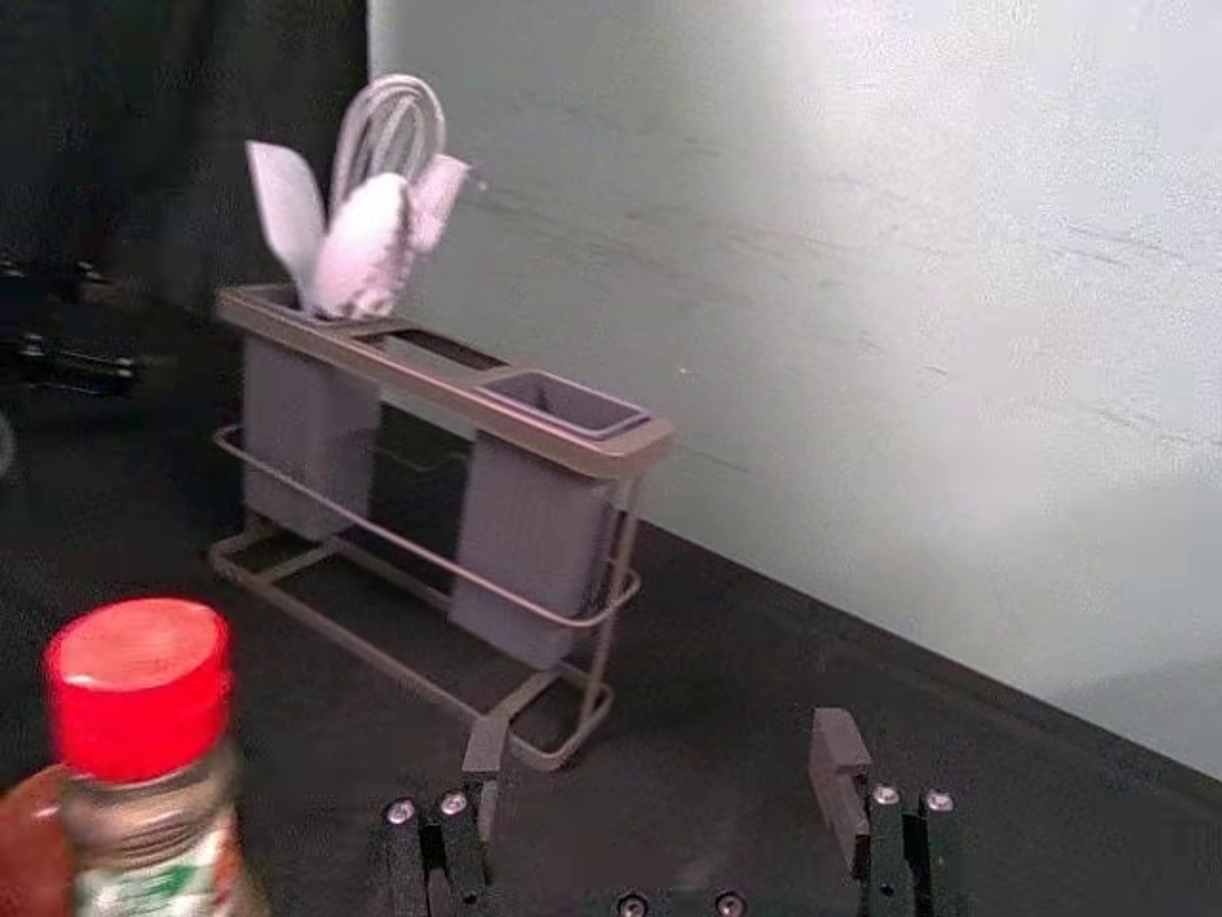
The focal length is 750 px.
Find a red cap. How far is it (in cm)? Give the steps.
Pixel: (138, 669)
Endpoints: (132, 600), (146, 779)
Apparent size = sqrt((146 - 132)**2 + (779 - 600)**2) = 180 px
Real size ~ 3.6 cm
Distance from the camera = focal length * real size / apparent size = 750 * 3.6 / 180 = 15.0 cm
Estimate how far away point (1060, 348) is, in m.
0.692
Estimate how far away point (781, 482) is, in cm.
86.2
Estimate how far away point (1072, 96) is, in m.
0.637
